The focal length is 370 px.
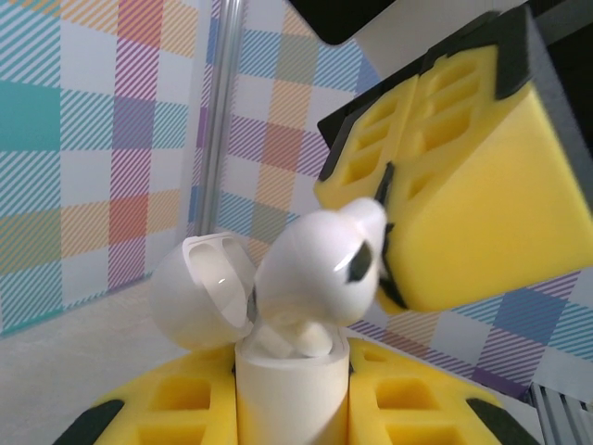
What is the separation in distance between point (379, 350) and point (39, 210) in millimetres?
600

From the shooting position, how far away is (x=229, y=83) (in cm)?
78.0

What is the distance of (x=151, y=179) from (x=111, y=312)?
0.261 metres

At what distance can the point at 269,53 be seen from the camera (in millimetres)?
747

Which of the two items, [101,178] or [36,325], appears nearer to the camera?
[36,325]

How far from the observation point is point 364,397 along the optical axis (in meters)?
0.061

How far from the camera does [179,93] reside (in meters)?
0.711

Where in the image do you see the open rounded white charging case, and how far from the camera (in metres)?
(292, 389), 0.057 metres

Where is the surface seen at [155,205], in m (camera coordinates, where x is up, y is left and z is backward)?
(0.037, 0.277, -0.740)

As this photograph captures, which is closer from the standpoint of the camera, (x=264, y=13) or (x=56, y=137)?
(x=56, y=137)

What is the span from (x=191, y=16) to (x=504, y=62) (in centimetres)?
74.5

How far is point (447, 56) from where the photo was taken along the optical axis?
9.2 cm

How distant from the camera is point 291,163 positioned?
2.533 feet

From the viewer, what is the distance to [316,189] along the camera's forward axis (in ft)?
0.294

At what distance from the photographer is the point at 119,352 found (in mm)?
519

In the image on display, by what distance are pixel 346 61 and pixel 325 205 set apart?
0.679 meters

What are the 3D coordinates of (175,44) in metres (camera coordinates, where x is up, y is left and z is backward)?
(0.330, 0.213, -0.666)

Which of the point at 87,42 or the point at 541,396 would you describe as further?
the point at 541,396
